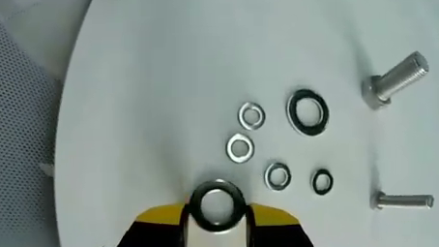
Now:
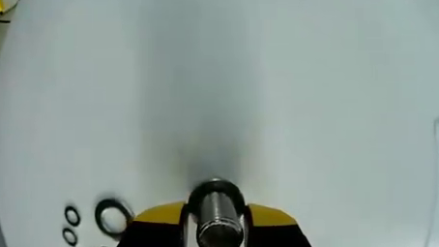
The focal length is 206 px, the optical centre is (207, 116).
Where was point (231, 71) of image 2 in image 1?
[358, 22]
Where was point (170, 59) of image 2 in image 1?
[324, 6]
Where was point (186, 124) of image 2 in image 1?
[347, 44]
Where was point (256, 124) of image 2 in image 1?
[379, 53]
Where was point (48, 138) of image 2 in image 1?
[218, 39]
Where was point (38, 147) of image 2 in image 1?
[197, 47]
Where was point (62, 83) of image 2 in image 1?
[230, 0]
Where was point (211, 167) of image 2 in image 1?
[367, 73]
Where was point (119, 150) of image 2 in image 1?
[307, 53]
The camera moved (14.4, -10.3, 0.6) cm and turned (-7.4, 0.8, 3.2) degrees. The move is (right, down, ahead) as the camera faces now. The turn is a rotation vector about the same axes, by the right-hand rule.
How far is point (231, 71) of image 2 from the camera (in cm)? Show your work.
In image 1: (358, 22)
Lens distortion: too large to triangulate
Depth ≈ 14.8 cm
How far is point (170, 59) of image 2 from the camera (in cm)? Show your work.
In image 1: (324, 6)
Lens distortion: too large to triangulate
Depth ≈ 15.0 cm
